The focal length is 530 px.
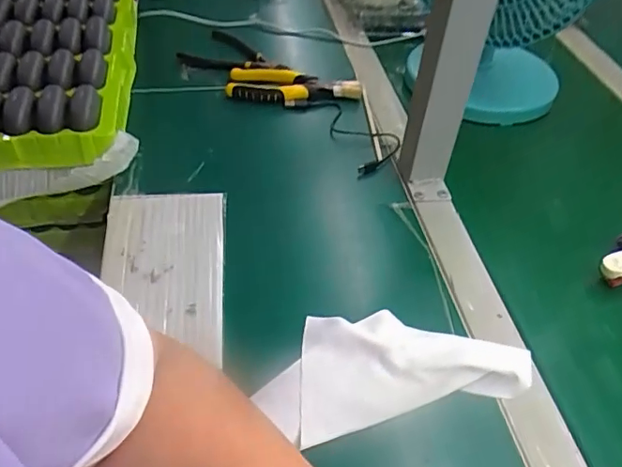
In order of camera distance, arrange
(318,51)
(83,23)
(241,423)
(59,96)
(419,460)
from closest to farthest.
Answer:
(241,423) → (419,460) → (59,96) → (83,23) → (318,51)

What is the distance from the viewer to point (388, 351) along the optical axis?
1.340ft

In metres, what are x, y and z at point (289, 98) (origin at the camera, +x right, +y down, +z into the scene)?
(-0.026, -0.164, 0.663)

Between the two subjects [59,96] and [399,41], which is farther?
[399,41]

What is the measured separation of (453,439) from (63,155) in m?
0.440

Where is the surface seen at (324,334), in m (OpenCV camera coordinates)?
(0.011, 0.081, 0.427)

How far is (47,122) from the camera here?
0.552 meters

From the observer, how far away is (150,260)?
18.76 inches

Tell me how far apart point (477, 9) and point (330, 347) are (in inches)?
11.76

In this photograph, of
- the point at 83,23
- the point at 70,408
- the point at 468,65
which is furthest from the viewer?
the point at 83,23

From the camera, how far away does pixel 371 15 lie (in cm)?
78.8

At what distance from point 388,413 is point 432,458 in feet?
0.140

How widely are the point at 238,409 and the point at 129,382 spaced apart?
0.062 meters

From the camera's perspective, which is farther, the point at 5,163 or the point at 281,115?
the point at 281,115

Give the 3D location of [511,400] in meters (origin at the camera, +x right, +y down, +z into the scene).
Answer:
(0.150, 0.125, 0.394)

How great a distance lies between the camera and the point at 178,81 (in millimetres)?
714

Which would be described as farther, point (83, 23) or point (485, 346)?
point (83, 23)

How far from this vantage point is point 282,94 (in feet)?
2.171

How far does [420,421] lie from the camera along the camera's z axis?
38.2 cm

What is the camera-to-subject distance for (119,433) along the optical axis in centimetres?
26.6

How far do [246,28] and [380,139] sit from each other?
311 millimetres

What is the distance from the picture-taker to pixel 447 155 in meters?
0.552

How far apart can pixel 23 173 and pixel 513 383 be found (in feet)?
1.600
